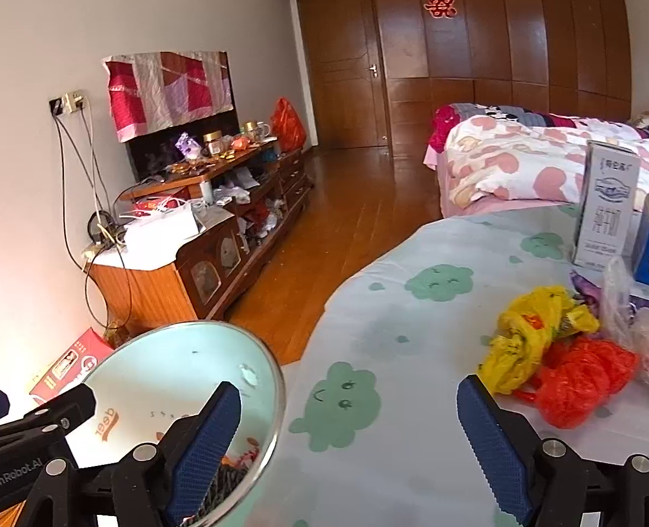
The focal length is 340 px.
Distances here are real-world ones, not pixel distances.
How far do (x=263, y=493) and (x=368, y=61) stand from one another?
3993 mm

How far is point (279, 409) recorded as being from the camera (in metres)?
0.21

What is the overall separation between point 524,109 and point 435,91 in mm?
1381

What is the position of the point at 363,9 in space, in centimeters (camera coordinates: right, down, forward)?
(36.7, -282.5, 295.9)

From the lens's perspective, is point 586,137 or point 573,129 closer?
point 586,137

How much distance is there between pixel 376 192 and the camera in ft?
7.86

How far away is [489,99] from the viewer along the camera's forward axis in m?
2.72

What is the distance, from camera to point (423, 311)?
0.26 metres

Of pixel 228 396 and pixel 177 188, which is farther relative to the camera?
pixel 177 188

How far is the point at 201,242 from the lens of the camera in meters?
1.14

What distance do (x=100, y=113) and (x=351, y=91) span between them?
120.38 inches

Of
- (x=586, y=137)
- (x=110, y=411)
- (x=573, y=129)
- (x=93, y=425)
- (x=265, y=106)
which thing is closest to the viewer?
(x=93, y=425)

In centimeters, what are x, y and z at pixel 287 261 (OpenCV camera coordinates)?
(-18.2, -1.3, 166.7)

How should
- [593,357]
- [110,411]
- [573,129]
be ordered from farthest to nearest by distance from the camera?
[573,129] > [110,411] > [593,357]

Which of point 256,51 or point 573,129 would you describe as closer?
point 573,129

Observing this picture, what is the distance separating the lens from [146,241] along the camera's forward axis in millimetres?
958

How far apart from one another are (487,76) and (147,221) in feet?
10.20

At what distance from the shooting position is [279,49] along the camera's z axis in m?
2.99

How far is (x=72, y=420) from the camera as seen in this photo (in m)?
0.11

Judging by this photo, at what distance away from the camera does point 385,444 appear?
0.16m

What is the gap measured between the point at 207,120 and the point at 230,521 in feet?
5.94

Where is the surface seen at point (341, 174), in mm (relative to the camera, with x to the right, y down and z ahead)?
(141, -786, 2936)

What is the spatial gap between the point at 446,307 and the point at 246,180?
150.6cm
